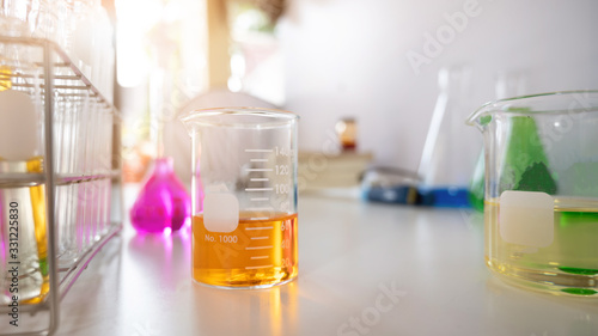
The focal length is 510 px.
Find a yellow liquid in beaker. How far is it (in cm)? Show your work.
Location: (246, 252)
Edges: (193, 258), (296, 246)
Size in the image = sqrt((296 - 193)**2 + (258 - 246)**2) = 104 px
Real size ~ 5.3 cm
Distance from the camera = focal length * real size / size in the image = 510 * 5.3 / 104 = 26.0 cm
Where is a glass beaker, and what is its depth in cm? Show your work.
Location: (244, 196)
Edges: (242, 108), (246, 287)
Size in the image = sqrt((246 - 242)**2 + (287 - 108)**2) = 179 px
Real size ~ 9.6 cm
Distance from the camera = focal length * real size / size in the image = 510 * 9.6 / 179 = 27.4 cm
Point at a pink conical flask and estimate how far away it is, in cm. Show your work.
Location: (162, 201)
Edges: (154, 231), (171, 158)
Size in the image = sqrt((171 - 154)**2 + (231 - 158)**2) = 75 px
Real size ~ 6.0 cm
Distance from the camera = focal length * real size / size in the image = 510 * 6.0 / 75 = 40.8 cm
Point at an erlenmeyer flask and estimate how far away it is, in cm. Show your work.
Location: (449, 144)
Edges: (444, 206), (457, 67)
Size in the image = sqrt((457 - 444)**2 + (206 - 67)**2) = 140 px
Real size ~ 15.1 cm
Distance from the camera = focal length * real size / size in the image = 510 * 15.1 / 140 = 55.0 cm
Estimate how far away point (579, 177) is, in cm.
25.9
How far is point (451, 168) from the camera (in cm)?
55.3
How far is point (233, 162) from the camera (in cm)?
28.4
